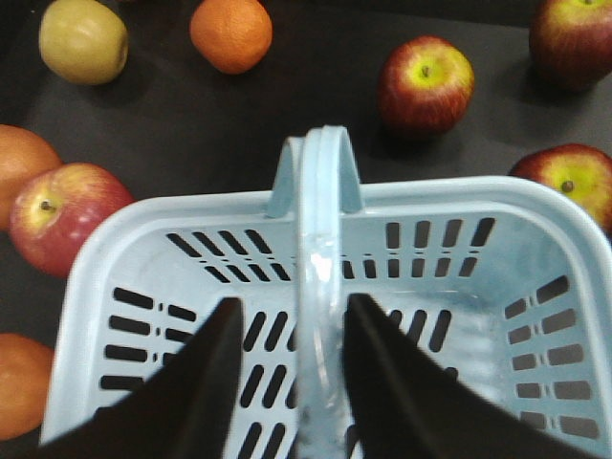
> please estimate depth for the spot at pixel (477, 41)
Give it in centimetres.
43.4 centimetres
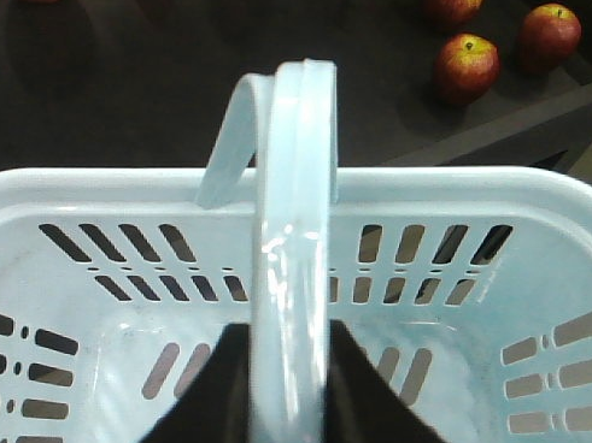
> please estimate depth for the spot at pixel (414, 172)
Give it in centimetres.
22.2 centimetres
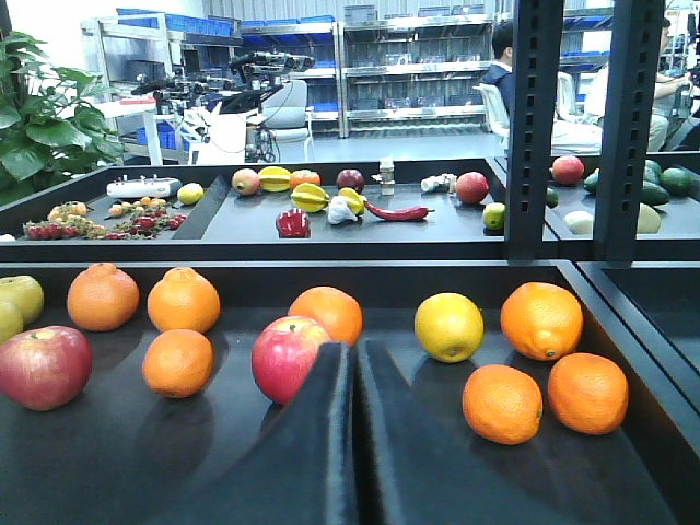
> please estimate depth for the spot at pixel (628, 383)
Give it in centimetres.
52.6 centimetres
